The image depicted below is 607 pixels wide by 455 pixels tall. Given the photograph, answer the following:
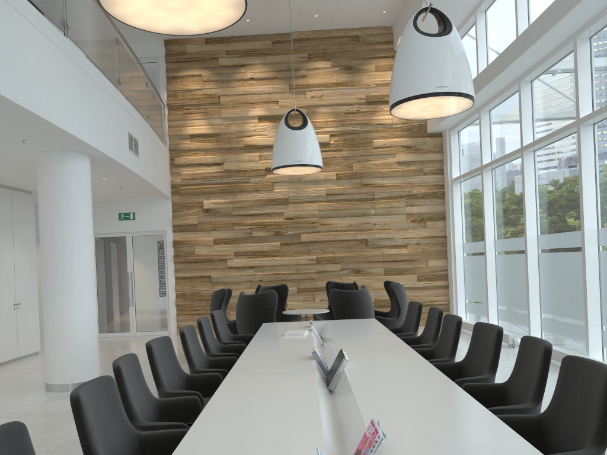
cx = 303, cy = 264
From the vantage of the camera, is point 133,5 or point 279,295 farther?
point 279,295

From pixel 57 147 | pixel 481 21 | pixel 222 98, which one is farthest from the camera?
pixel 222 98

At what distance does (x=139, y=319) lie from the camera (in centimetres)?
1209

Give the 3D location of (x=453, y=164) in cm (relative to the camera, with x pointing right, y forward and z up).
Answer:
(323, 1135, 215)

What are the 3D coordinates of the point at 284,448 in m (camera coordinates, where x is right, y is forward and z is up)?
(-0.08, 2.25, -0.79)

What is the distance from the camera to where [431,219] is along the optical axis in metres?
11.7

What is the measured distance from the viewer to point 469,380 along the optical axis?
12.7 feet

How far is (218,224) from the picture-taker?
11875 mm

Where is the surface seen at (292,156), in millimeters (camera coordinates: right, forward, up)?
(-177, 8503, 1735)

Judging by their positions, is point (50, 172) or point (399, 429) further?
point (50, 172)

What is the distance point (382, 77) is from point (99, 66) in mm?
6590

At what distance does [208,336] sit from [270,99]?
7.56 m

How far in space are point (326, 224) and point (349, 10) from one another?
4484 millimetres

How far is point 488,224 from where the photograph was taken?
386 inches

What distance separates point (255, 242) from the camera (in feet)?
38.9

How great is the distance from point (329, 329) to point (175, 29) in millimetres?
3725

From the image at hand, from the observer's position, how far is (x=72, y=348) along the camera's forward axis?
676cm

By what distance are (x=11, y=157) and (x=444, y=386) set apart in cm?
648

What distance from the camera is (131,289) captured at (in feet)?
39.4

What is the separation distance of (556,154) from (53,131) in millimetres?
6648

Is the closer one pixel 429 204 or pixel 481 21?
pixel 481 21

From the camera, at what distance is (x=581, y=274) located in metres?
7.05

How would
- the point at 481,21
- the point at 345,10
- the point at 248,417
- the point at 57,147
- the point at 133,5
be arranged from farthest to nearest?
the point at 345,10 > the point at 481,21 > the point at 57,147 > the point at 133,5 > the point at 248,417
